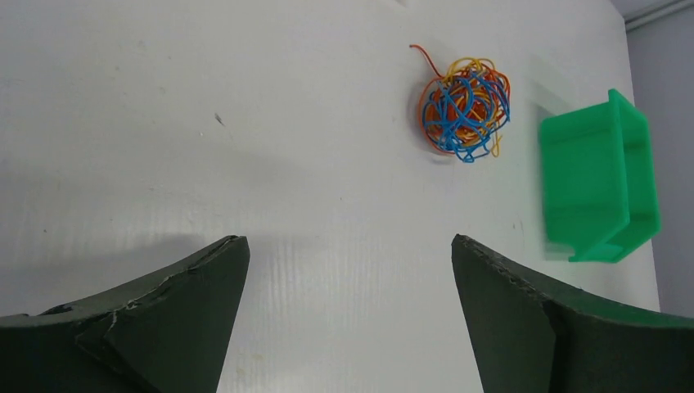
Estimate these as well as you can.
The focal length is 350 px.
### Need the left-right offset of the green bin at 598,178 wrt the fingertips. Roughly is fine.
10in to the right.

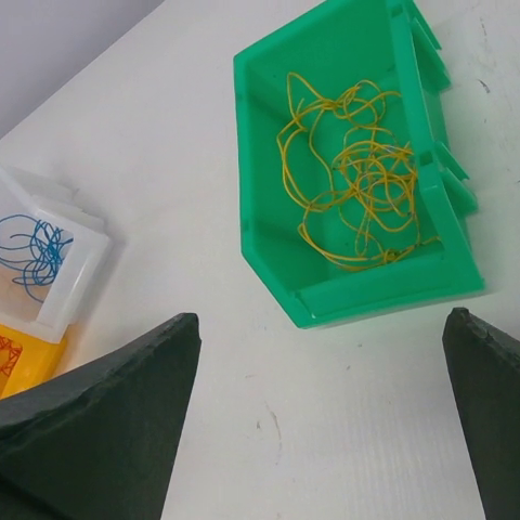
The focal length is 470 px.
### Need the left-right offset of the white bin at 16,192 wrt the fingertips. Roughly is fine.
12in to the left.

